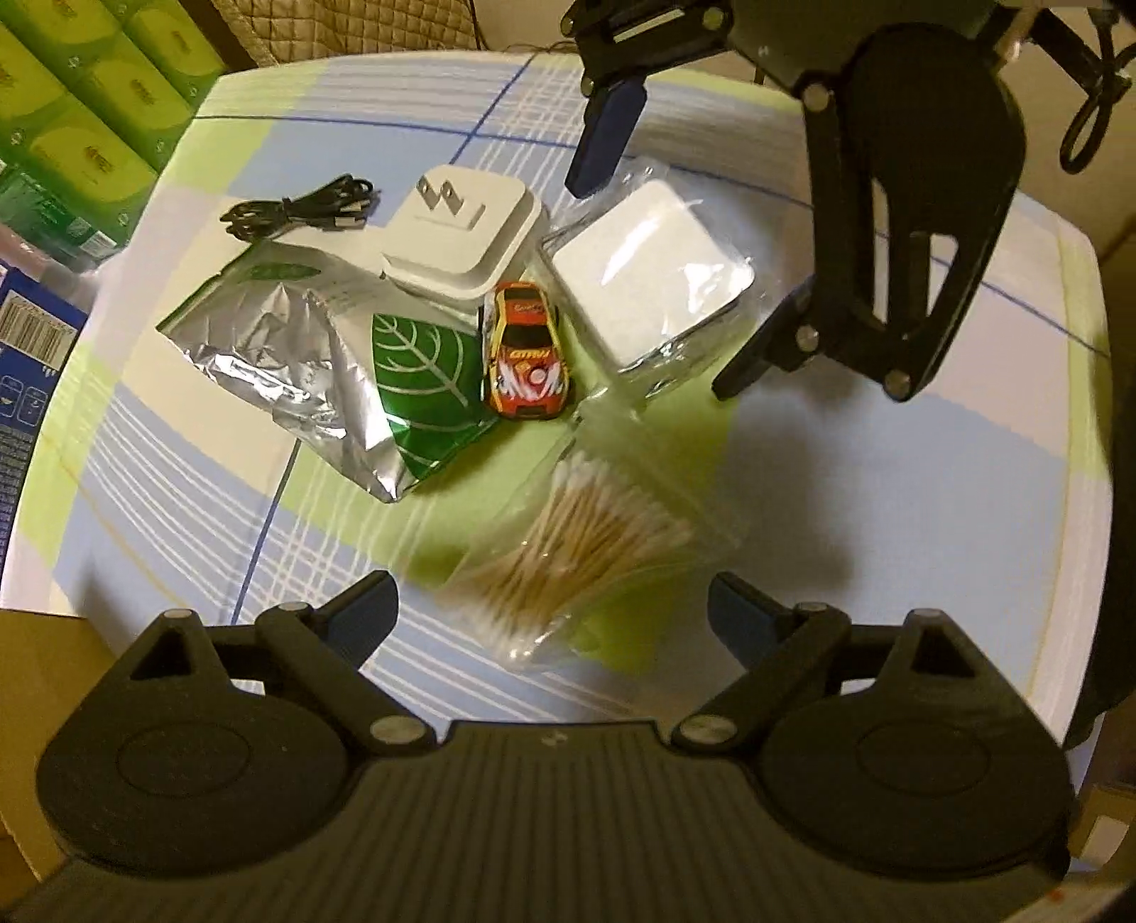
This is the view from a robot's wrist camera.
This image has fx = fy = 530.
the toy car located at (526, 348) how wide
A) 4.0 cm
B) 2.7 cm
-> B
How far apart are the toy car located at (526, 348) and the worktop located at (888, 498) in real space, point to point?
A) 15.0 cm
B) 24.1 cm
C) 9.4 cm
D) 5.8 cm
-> A
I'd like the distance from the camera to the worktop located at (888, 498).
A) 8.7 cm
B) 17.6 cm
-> B
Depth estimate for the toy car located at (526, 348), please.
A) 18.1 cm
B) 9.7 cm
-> A
